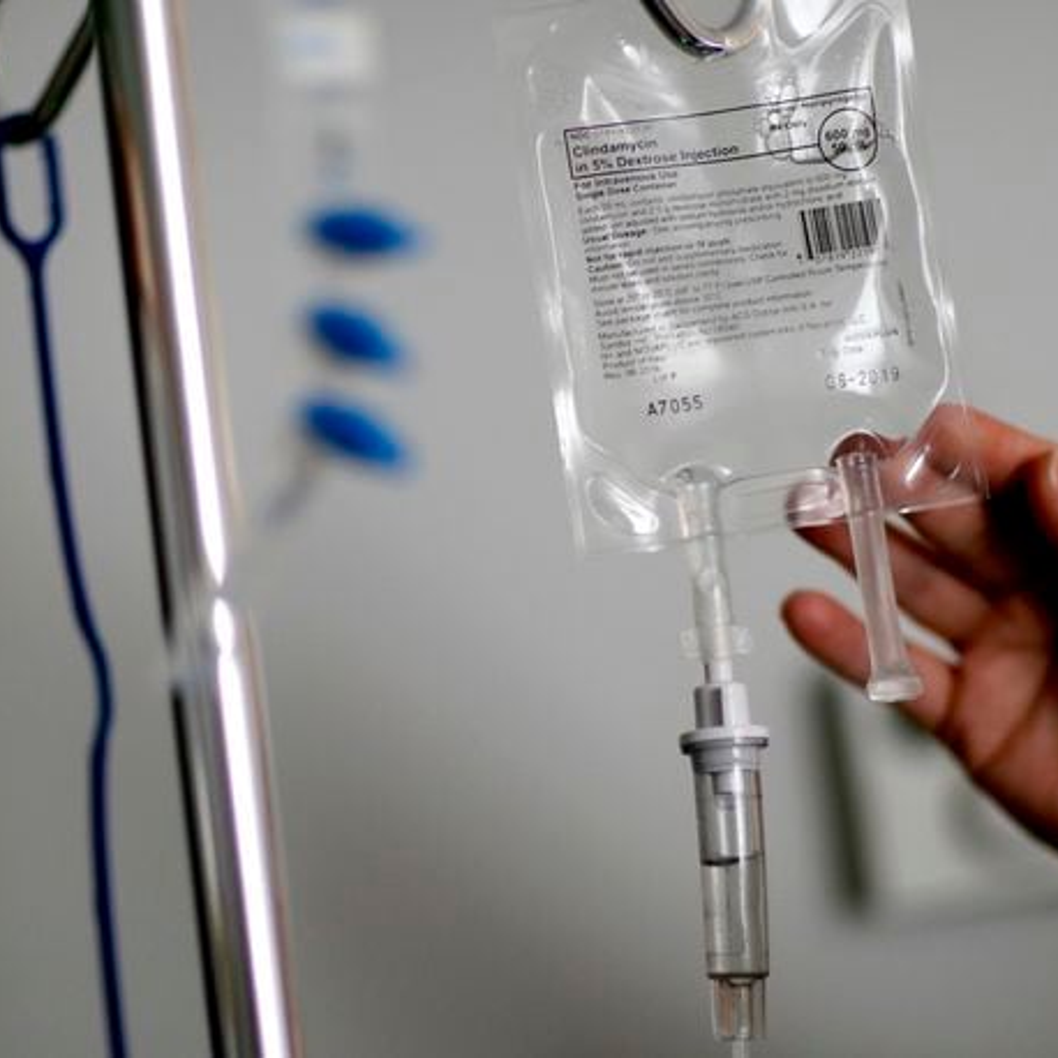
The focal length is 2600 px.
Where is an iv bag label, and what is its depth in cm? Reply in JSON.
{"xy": [738, 246], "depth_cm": 59.1}
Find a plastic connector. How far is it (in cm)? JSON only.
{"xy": [876, 580], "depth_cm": 58.8}
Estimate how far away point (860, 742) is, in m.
0.819
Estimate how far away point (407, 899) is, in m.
0.776
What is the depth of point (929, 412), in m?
0.597
